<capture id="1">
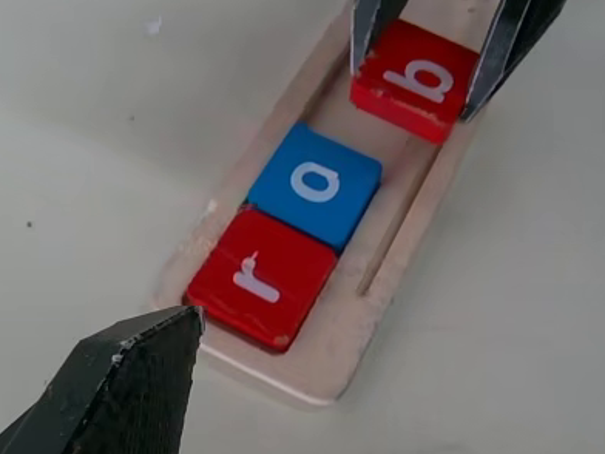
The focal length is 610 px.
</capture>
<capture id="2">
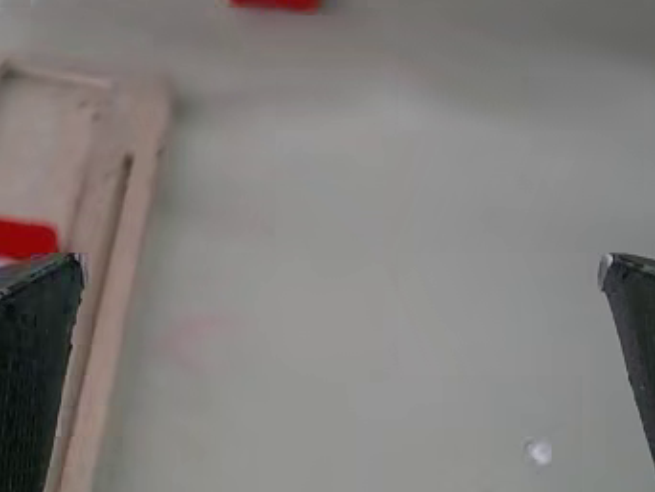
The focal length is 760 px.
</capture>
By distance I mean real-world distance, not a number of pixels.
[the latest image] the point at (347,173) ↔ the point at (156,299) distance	2.7 in.
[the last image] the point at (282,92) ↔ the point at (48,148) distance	2.9 in.
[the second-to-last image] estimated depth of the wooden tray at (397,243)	7.1 in.
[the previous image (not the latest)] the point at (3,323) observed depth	6.8 in.
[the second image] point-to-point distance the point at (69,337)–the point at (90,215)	4.3 in.
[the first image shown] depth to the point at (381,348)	6.6 in.
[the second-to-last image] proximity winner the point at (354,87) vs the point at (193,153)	The point at (354,87).
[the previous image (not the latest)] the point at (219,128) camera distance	8.0 in.
